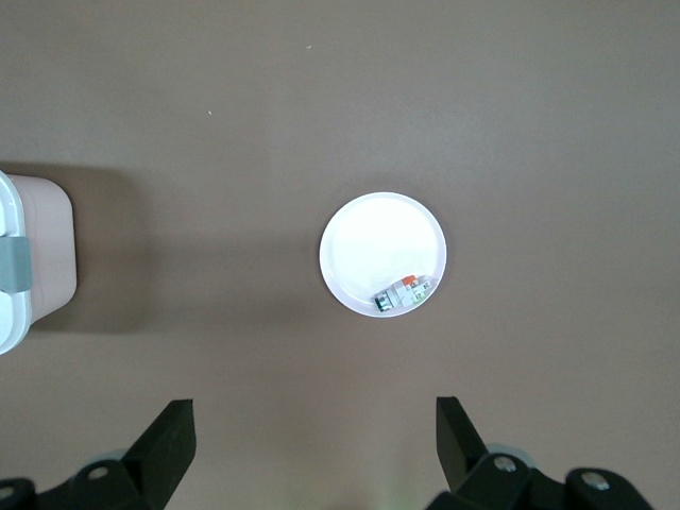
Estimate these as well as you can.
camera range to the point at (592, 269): 609 mm
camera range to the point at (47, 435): 674 mm
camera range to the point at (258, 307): 631 mm
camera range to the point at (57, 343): 648 mm
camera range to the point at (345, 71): 572 mm
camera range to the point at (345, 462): 670 mm
